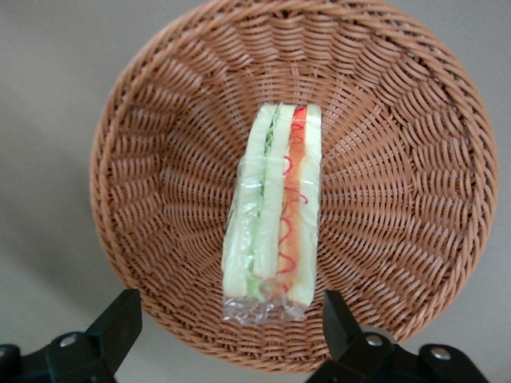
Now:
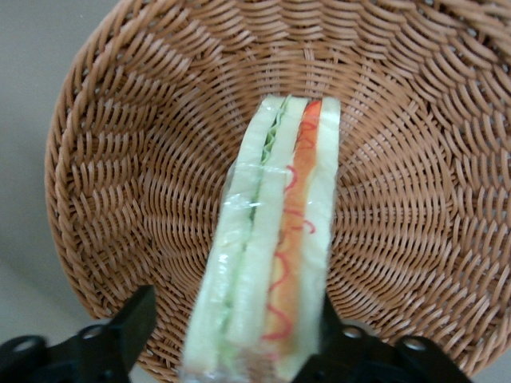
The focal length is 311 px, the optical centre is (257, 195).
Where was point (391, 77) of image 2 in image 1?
[359, 87]
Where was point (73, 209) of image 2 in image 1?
[111, 197]
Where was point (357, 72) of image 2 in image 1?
[332, 84]
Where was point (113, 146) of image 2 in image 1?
[142, 146]
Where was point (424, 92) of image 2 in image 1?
[384, 98]
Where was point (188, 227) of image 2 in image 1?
[202, 212]
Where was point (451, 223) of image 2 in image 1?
[413, 202]
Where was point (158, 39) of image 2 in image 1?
[179, 63]
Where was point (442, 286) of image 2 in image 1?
[409, 253]
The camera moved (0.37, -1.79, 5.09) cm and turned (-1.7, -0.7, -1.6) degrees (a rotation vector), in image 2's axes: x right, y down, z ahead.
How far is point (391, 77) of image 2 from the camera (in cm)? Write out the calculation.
Same point in image 1: (359, 87)
Lens distortion: small
Corrected for the turn = (359, 87) rotated by (1.7, 0.7, 1.6) degrees = (368, 79)
Disparity in x = 368 - 391 = -23 px
Pixels from centre = 368 - 257 = 111 px
Depth = (focal length * move right - pixels from centre * move ahead) / disparity = (311 * 0.37 - 111 * 5.09) / (-23) = (115.07 - 564.99) / (-23) = -449.92 / (-23) = 19.6 cm
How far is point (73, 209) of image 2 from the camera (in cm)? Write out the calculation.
Same point in image 1: (111, 197)
Lens distortion: small
Corrected for the turn = (111, 197) rotated by (1.7, 0.7, 1.6) degrees = (116, 184)
Disparity in x = 116 - 73 = 43 px
Pixels from centre = 116 - 257 = -141 px
Depth = (focal length * move right - pixels from centre * move ahead) / disparity = (311 * 0.37 - (-141) * 5.09) / 43 = (115.07 - (-717.69)) / 43 = 832.76 / 43 = 19.4 cm
